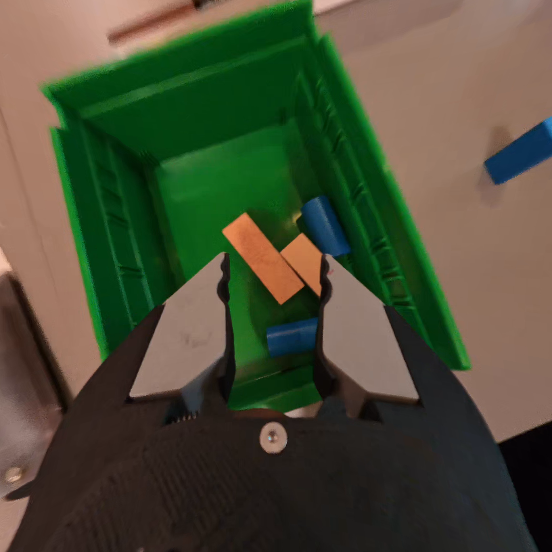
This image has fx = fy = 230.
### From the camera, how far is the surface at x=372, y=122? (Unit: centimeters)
26.5

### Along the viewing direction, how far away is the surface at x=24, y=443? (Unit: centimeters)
22.4

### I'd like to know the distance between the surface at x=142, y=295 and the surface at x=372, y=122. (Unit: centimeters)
30.2

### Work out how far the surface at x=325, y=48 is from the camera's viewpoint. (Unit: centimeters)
16.8

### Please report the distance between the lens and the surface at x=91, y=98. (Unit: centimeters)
18.5

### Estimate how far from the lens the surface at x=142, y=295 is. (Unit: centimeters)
19.4

